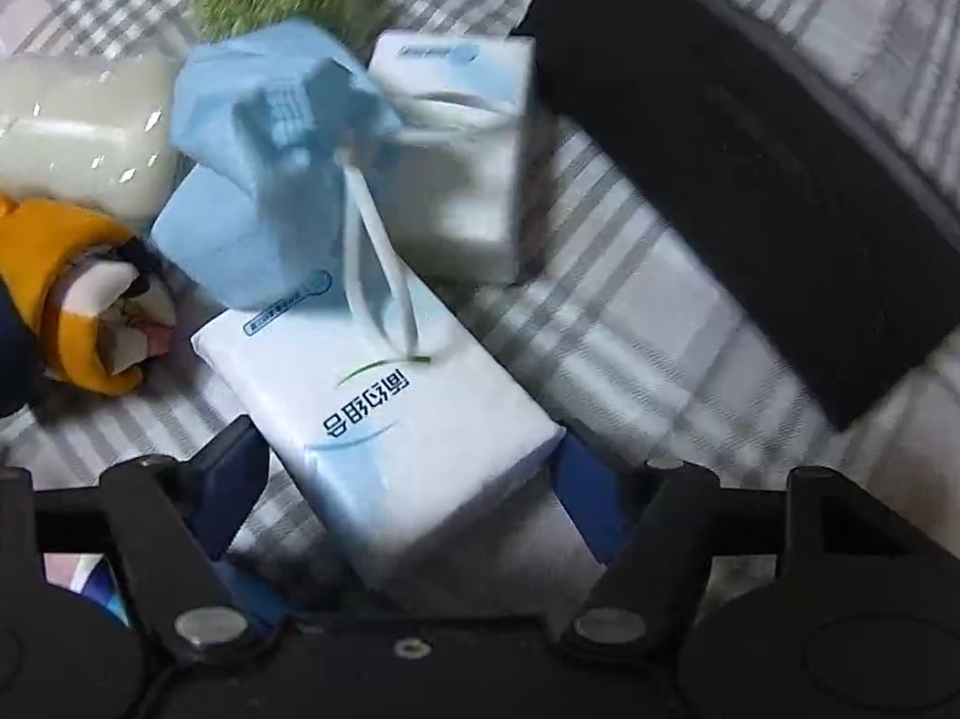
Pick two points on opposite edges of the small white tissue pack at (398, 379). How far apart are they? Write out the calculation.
Physical span ≈ 4.4 cm
Endpoints: (283, 464), (466, 331)
Span in pixels = √((466 − 283)² + (464 − 331)²) = 226 px
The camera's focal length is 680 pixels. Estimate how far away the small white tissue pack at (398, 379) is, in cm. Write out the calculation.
Distance from the camera = focal length × physical span ÷ span in pixels = 680 × 4.4 ÷ 226 = 13.2 cm
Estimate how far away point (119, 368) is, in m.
0.167
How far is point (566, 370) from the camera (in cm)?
17.6
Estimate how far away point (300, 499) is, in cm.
16.7
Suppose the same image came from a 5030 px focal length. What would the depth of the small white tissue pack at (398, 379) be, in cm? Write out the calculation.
Distance from the camera = focal length × physical span ÷ span in pixels = 5030 × 4.4 ÷ 226 = 97.9 cm
